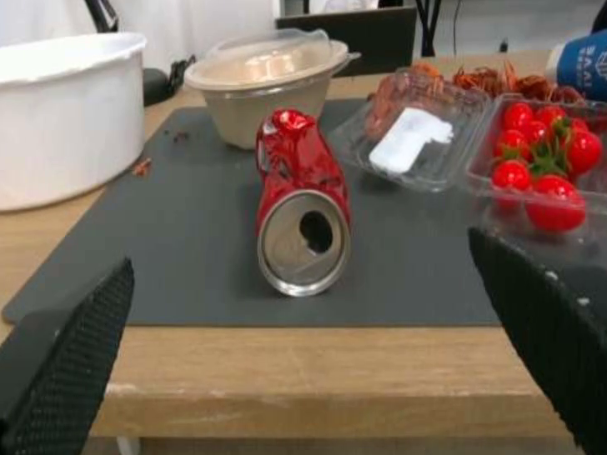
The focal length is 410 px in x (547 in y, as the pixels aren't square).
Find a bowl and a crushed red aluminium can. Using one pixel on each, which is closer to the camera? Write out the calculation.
Bowl: pixel (27, 126), depth ≈ 33.5 cm
Crushed red aluminium can: pixel (303, 215), depth ≈ 22.9 cm
Depths: 22.9 < 33.5
Answer: crushed red aluminium can
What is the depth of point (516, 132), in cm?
34.4
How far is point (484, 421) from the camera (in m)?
0.19
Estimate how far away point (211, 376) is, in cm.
20.5
